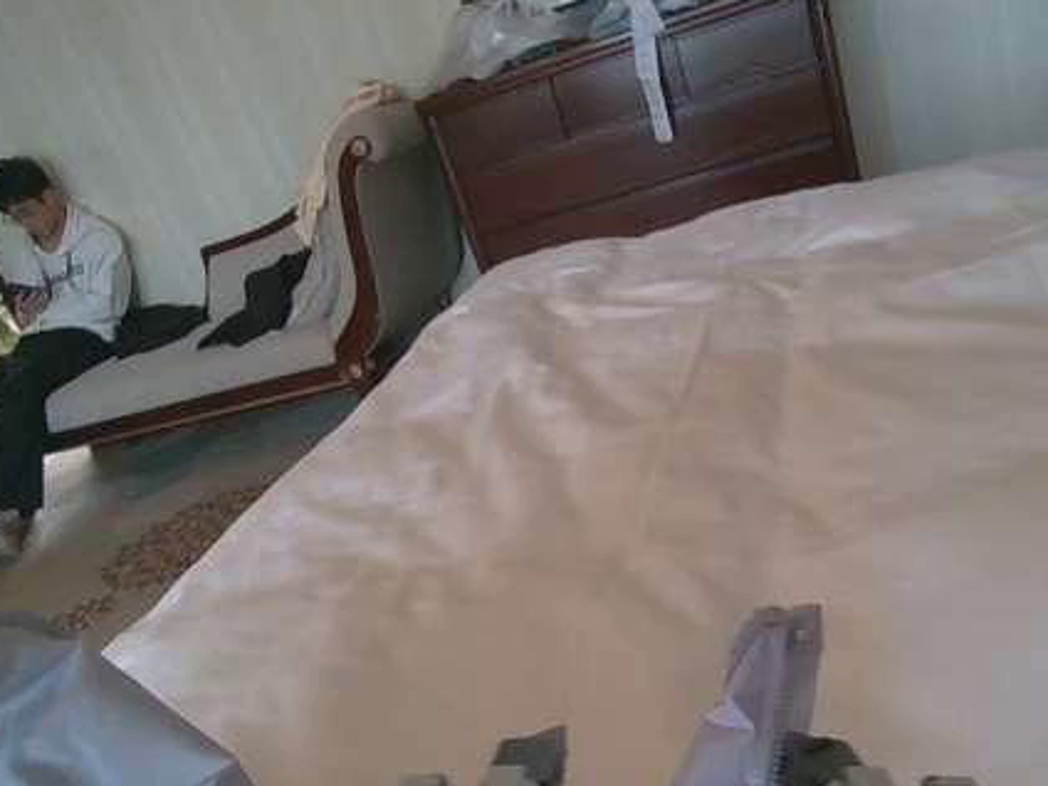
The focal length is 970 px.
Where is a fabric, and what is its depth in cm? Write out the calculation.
Pixel: (82, 278)
Endpoints: (71, 327), (78, 206)
Span in the image = √((78 - 71)² + (327 - 206)²) = 121 px
Actual span ≈ 46.5 cm
Depth = focal length × actual span / span in the image = 970 × 46.5 / 121 = 372.8 cm
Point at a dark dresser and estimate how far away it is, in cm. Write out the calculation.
Pixel: (554, 159)
Endpoints: (447, 173), (838, 75)
Span in the image = √((838 - 447)² + (173 - 75)²) = 403 px
Actual span ≈ 114.4 cm
Depth = focal length × actual span / span in the image = 970 × 114.4 / 403 = 275.4 cm
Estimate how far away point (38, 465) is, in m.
3.267
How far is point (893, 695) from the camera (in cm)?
42.1
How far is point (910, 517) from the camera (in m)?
0.529
